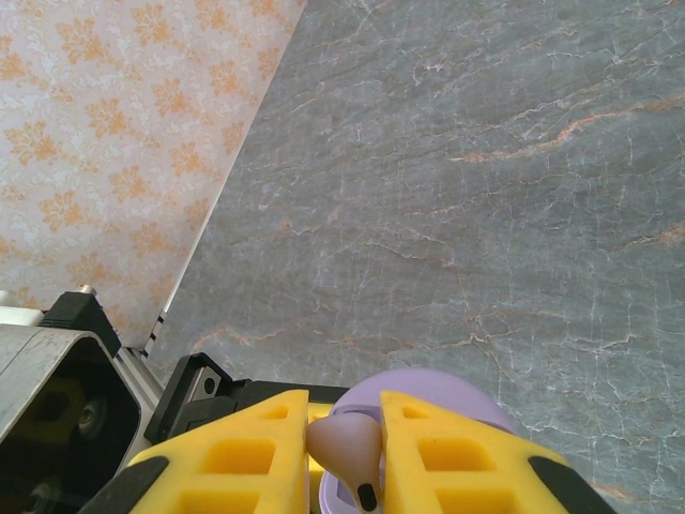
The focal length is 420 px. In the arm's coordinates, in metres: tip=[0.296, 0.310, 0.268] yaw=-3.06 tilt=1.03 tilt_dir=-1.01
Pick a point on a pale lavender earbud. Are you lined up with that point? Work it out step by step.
Pale lavender earbud: at (348, 449)
Going straight down, the gripper lands at: (578, 423)
Offset right in the image ≈ 0.008 m, ignoring height (the point only appears left of the landing spot because of the viewpoint)
Offset up in the image ≈ -0.008 m
Image right, in the arm's axes = (cos(yaw), sin(yaw)) = (cos(-3.06), sin(-3.06)) = (-0.997, -0.082)
Image up, in the arm's axes = (-sin(yaw), cos(yaw)) = (0.082, -0.997)
Move = offset right · image right + offset up · image up = 0.008 · (-0.997, -0.082) + (-0.008) · (0.082, -0.997) = (-0.009, 0.007) m
Goal = tip + move = (0.296, 0.310) + (-0.009, 0.007) = (0.287, 0.317) m
Length of the move = √((-0.009)² + 0.007²) = 0.011 m
Lined up (within 0.02 m)? 0.011 < 0.02, so yes
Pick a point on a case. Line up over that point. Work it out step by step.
Case: at (450, 391)
Going straight down, the gripper lands at: (578, 423)
Offset right in the image ≈ 0.015 m, ignoring height (the point only appears left of the landing spot because of the viewpoint)
Offset up in the image ≈ 0.005 m
Image right, in the arm's axes = (cos(yaw), sin(yaw)) = (cos(-3.06), sin(-3.06)) = (-0.997, -0.082)
Image up, in the arm's axes = (-sin(yaw), cos(yaw)) = (0.082, -0.997)
Move = offset right · image right + offset up · image up = 0.015 · (-0.997, -0.082) + 0.005 · (0.082, -0.997) = (-0.015, -0.006) m
Goal = tip + move = (0.296, 0.310) + (-0.015, -0.006) = (0.281, 0.304) m
Length of the move = √((-0.015)² + (-0.006)²) = 0.016 m
Lined up before moving (within 0.02 m)? 0.016 < 0.02, so yes
